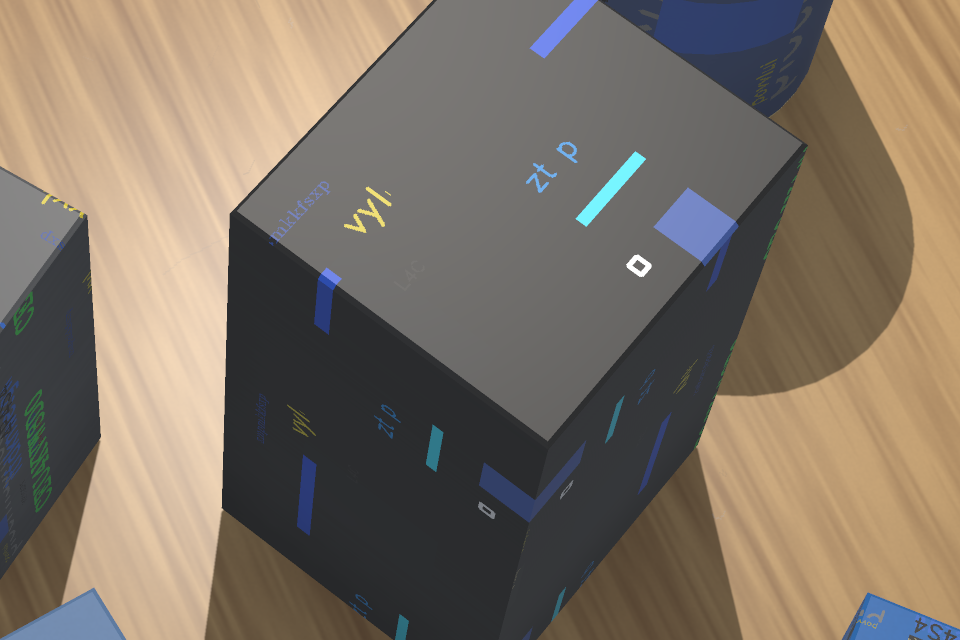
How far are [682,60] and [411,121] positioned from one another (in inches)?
1.87

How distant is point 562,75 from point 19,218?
0.316 feet

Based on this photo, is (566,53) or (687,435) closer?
(566,53)

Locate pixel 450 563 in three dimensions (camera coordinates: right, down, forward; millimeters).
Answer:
(-5, 43, 550)

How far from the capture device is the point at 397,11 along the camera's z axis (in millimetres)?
665

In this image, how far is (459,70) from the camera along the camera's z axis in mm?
513

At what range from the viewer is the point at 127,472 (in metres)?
0.612

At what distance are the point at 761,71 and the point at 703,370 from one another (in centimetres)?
8.7

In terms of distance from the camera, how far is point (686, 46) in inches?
24.19

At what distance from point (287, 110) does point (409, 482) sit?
14.1cm

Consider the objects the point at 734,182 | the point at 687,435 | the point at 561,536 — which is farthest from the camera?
the point at 687,435

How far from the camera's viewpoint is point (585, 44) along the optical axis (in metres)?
0.518

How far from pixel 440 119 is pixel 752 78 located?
0.453 ft

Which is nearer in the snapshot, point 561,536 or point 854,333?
point 561,536

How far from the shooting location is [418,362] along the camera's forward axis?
0.493m

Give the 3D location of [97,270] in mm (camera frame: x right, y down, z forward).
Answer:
(-78, -10, 631)

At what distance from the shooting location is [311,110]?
0.652 metres

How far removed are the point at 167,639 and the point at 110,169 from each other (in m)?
0.104

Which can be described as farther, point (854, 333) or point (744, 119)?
point (854, 333)

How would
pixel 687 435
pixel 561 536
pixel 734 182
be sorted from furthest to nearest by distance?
pixel 687 435 → pixel 561 536 → pixel 734 182

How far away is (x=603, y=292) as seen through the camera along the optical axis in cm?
49.7

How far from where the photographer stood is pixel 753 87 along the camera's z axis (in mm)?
635

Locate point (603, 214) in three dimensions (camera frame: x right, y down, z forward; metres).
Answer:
(0.020, -0.017, 0.504)
